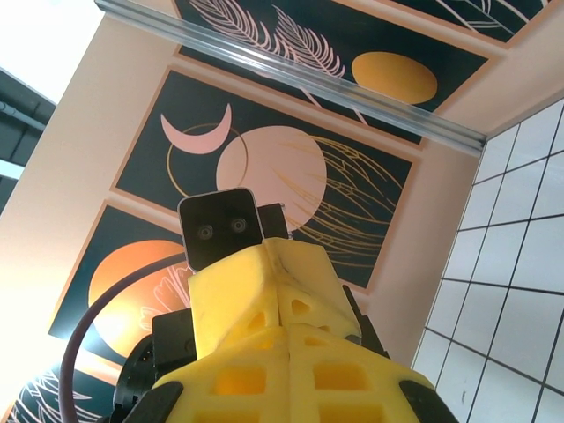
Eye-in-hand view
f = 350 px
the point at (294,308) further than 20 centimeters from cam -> nope
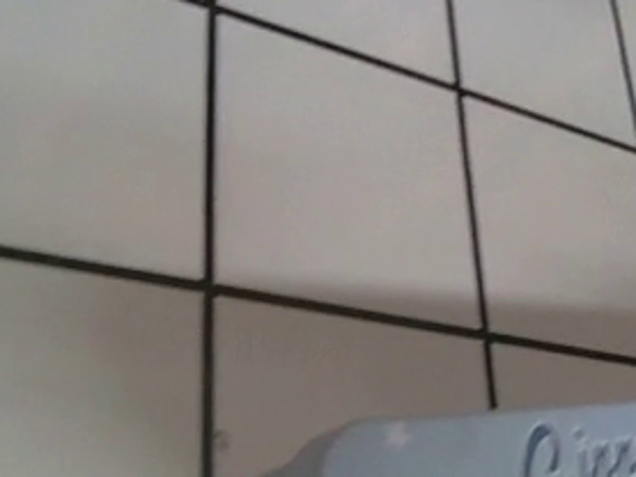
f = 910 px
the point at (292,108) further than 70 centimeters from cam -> nope
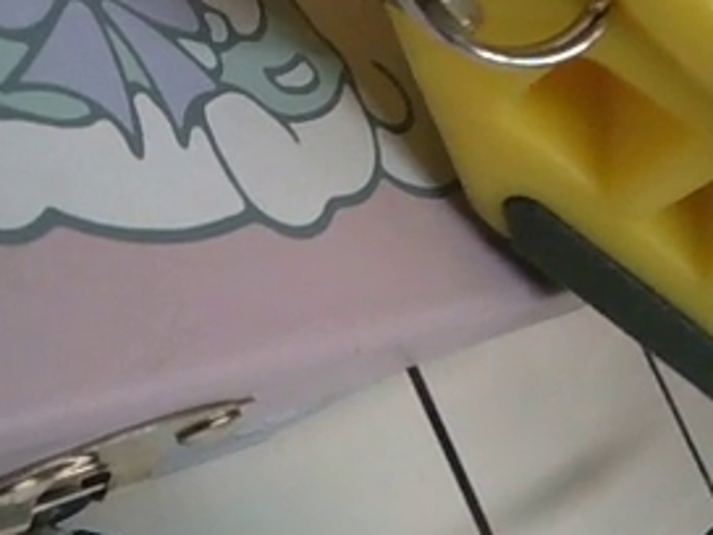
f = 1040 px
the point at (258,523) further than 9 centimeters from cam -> yep
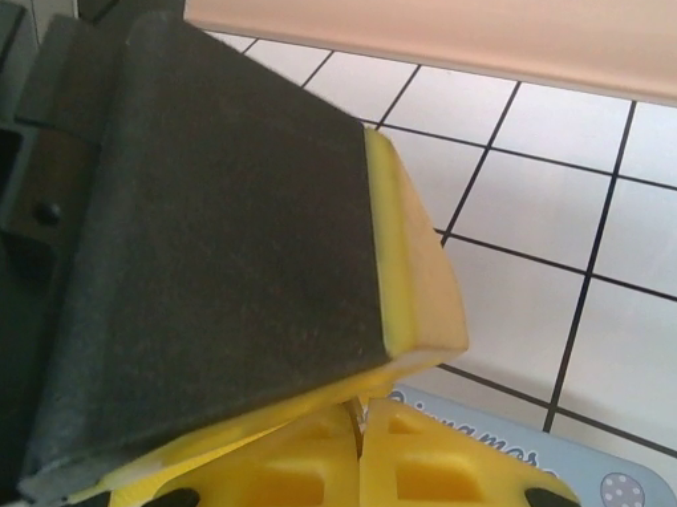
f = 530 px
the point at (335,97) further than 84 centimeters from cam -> nope
